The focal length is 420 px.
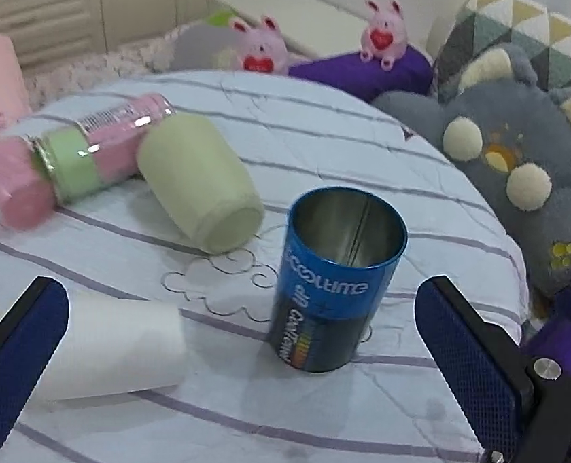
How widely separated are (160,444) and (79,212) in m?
0.218

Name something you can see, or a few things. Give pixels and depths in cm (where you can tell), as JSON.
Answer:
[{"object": "round striped table", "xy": [249, 447], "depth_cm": 23.0}, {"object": "green band", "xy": [65, 165]}, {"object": "white paper cup", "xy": [113, 348], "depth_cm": 20.9}, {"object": "pale green cup", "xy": [201, 182], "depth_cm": 30.5}]

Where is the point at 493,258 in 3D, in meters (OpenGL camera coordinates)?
(0.191, -0.032, -0.353)

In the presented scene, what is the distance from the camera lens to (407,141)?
46.4 cm

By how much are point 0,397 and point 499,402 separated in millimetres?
105

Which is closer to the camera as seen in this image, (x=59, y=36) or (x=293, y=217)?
(x=293, y=217)

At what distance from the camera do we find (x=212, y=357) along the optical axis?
10.67 inches

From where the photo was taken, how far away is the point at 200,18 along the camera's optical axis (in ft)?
6.499

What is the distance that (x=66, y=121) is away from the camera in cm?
42.9

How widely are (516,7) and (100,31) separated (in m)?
1.794

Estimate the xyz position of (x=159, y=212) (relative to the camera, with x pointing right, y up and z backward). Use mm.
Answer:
(-110, 15, -356)

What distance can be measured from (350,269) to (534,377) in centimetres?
13.0

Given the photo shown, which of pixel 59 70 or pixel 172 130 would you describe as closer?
pixel 172 130

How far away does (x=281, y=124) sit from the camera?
463 millimetres

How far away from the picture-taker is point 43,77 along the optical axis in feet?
4.251

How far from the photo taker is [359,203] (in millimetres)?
246

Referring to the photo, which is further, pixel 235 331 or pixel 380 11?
pixel 380 11

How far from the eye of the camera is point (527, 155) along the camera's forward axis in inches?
28.66
